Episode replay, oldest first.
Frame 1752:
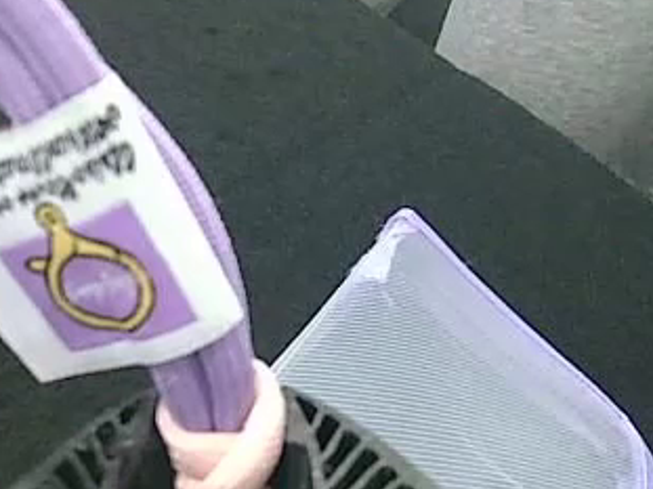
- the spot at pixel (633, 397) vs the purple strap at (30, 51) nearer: purple strap at (30, 51)
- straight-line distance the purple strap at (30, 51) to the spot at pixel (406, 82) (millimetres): 349
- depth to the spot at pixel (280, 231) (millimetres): 367
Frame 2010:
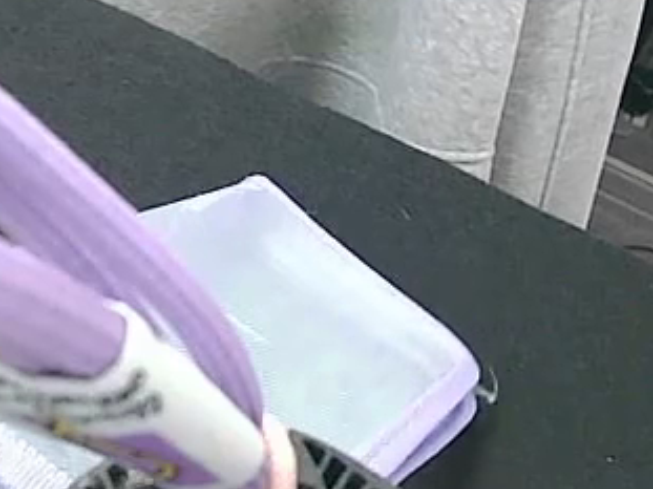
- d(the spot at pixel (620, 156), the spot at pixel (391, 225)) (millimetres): 1271
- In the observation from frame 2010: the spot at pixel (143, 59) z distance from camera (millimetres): 408
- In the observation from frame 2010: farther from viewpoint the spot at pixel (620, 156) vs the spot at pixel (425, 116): spot at pixel (620, 156)
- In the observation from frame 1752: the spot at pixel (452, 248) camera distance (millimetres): 377
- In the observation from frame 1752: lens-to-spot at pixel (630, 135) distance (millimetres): 661
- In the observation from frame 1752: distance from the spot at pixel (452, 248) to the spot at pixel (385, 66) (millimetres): 106
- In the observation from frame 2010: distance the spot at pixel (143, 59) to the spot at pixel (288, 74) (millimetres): 265
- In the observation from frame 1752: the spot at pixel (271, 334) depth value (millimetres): 334
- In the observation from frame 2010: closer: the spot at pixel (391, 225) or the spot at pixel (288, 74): spot at pixel (391, 225)
